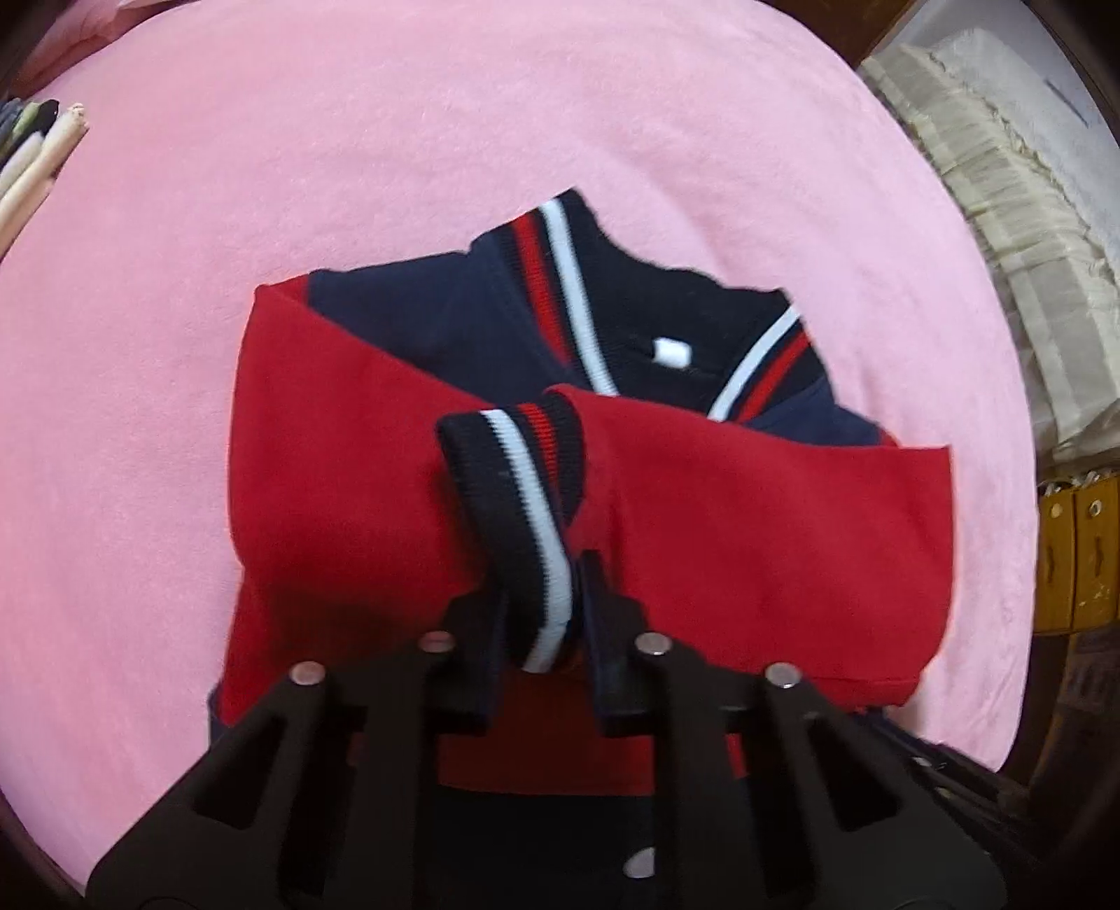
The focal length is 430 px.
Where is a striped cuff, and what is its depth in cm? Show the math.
Position in the image: (515, 463)
Opposite edges: (502, 409), (578, 637)
Size in pixels = √((578 − 502)² + (637 − 409)²) = 240 px
Real size ≈ 6.6 cm
Depth = focal length × real size ÷ size in pixels = 430 × 6.6 ÷ 240 = 11.8 cm
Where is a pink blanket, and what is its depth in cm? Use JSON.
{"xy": [274, 140], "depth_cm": 18.5}
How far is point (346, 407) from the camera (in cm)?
13.5
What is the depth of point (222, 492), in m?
0.140
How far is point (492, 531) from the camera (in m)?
0.109
